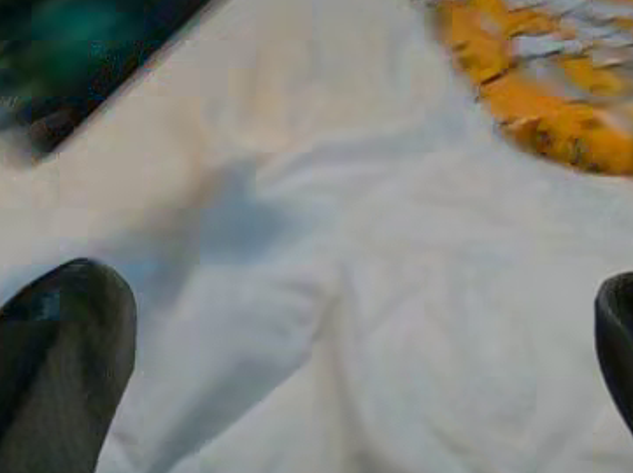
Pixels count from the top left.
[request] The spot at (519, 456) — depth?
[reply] 14.7 in.
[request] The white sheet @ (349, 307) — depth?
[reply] 16.4 in.
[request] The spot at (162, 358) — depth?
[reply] 14.3 in.
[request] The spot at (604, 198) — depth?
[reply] 22.3 in.
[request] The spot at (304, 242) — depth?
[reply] 17.9 in.
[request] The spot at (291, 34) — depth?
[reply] 30.8 in.
